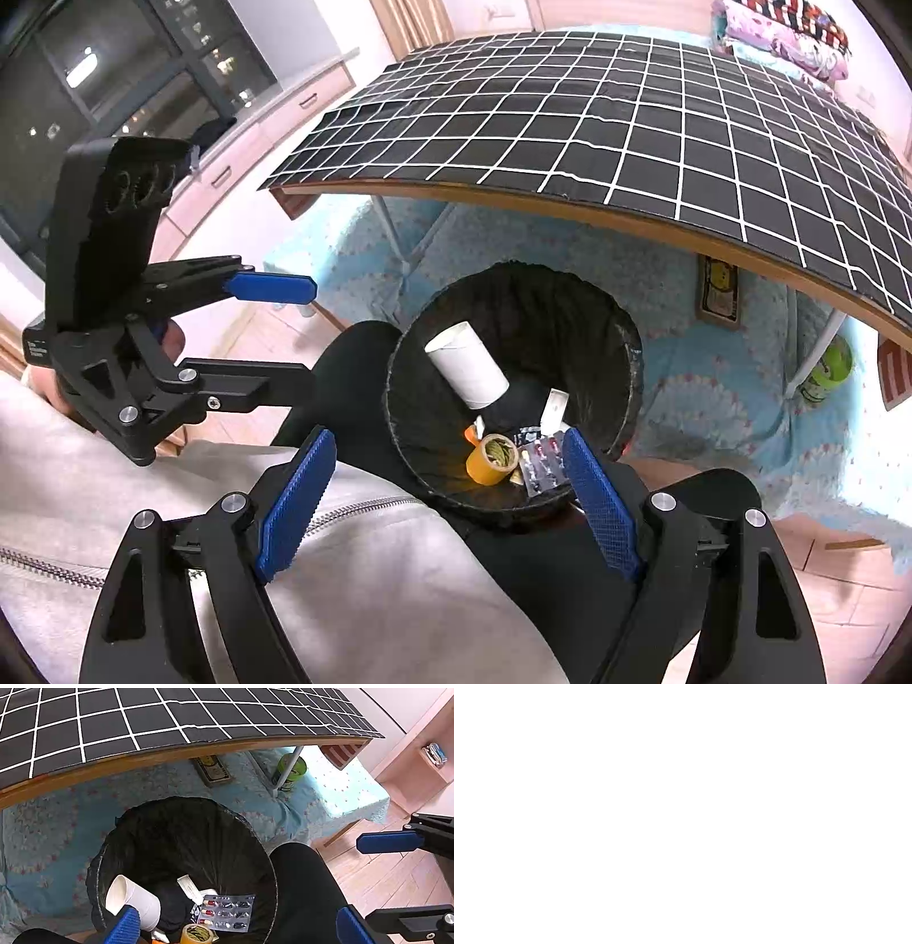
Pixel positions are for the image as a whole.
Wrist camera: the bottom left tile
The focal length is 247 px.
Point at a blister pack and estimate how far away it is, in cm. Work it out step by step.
Location: (226, 912)
Edge pixels: (222, 931), (226, 895)
Size in the image = sqrt((226 - 222)**2 + (931 - 895)**2) = 36 px
Real size ~ 5.6 cm
Depth = focal length * real size / size in the image = 247 * 5.6 / 36 = 38.4 cm
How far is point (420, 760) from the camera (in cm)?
147.3
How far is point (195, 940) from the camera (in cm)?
33.0
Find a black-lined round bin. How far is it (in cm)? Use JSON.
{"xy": [136, 838], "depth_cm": 31.0}
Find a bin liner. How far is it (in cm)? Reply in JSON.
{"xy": [189, 838], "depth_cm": 35.9}
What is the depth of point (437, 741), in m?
1.370
